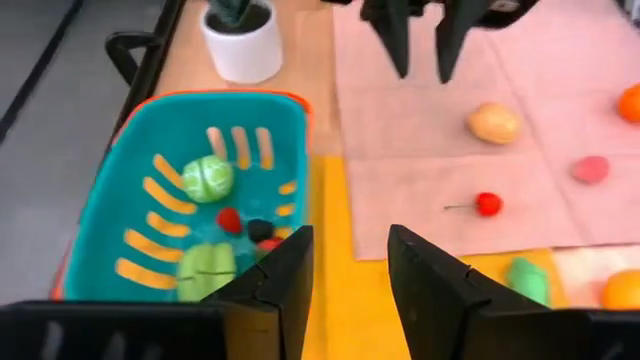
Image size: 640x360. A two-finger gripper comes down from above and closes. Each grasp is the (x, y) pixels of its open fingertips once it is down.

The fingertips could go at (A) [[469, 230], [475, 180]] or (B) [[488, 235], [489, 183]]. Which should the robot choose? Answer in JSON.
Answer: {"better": "B", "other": "slips"}

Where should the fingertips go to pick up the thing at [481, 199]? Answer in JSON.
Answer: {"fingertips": [[466, 192], [505, 221]]}

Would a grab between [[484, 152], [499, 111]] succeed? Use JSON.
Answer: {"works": true}

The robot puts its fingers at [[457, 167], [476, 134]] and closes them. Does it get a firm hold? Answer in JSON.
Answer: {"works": false, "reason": "finger_hits_object"}

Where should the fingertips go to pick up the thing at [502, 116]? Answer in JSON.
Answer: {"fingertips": [[459, 118], [521, 135]]}

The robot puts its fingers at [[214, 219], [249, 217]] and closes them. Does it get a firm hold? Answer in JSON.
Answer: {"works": true}

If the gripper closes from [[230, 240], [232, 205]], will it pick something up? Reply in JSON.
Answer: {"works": false, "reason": "blocked"}

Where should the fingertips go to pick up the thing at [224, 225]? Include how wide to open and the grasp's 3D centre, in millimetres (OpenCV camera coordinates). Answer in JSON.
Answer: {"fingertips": [[212, 225], [250, 219]], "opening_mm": 39, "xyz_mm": [-94, 40, 330]}

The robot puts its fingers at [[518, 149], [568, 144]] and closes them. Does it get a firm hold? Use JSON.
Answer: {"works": false, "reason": "misses"}

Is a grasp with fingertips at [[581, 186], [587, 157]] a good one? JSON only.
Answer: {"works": true}

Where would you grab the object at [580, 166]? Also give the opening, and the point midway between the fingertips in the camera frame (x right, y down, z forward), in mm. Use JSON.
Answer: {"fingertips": [[561, 161], [614, 188]], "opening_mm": 55, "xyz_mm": [289, -9, 350]}

